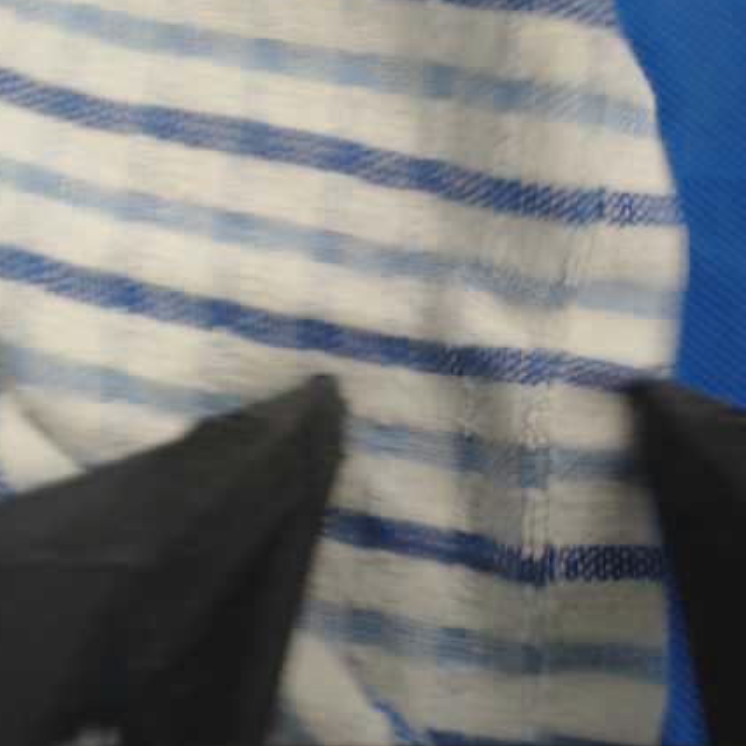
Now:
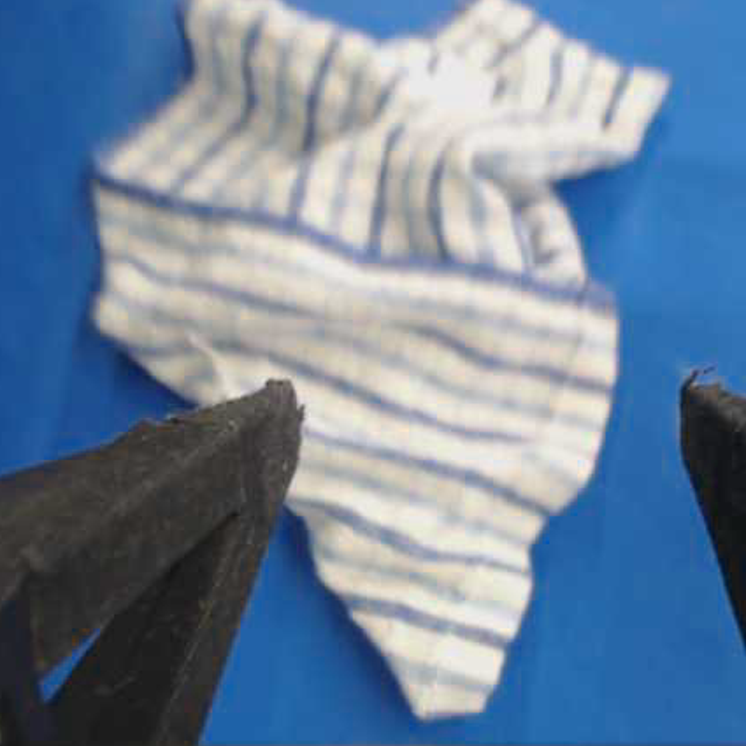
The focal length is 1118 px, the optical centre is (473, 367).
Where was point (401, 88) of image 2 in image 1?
out of view
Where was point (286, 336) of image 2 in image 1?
out of view
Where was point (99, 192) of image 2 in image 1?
out of view
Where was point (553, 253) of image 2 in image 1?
out of view
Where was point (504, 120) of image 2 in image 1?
out of view
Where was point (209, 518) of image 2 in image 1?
on the gripper
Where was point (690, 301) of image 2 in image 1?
out of view
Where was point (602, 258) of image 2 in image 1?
out of view
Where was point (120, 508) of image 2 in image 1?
on the gripper
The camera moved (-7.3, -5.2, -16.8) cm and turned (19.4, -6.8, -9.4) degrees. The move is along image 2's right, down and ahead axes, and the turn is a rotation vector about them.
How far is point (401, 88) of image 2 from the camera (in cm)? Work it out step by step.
In image 1: out of view, so can't triangulate
Depth ~ 40.0 cm
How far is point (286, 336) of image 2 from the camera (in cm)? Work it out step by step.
In image 1: out of view, so can't triangulate
Depth ~ 36.8 cm
